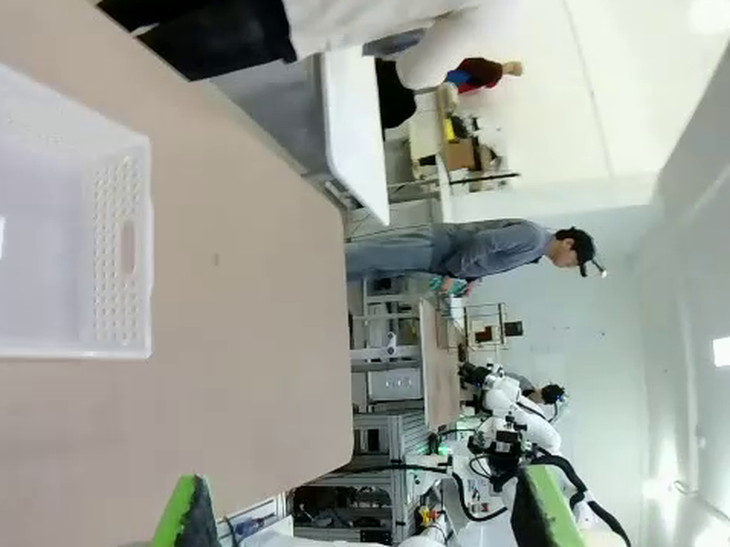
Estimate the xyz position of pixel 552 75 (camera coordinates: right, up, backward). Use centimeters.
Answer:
(158.4, 168.9, -432.0)

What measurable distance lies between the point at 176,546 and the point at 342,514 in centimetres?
267.6

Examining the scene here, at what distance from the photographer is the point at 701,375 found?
3323 mm

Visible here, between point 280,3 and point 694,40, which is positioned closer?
point 280,3

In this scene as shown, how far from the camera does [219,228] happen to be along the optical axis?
2.397 ft

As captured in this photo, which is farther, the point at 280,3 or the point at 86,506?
the point at 280,3

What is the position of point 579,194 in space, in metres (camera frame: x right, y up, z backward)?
(1.711, 0.643, -4.176)

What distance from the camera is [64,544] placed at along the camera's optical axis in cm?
39.2

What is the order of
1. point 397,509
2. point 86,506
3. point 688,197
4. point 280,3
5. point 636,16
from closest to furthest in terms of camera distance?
1. point 86,506
2. point 280,3
3. point 397,509
4. point 688,197
5. point 636,16

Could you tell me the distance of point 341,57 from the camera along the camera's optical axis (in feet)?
5.057

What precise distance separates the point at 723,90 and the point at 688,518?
2.891 meters

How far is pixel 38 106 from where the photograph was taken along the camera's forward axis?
383mm

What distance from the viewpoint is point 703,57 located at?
3665mm

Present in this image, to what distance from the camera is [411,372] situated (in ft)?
9.363

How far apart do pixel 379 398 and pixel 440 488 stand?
23.20 inches

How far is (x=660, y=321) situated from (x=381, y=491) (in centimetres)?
297.6

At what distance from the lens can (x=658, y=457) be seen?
406.7 cm
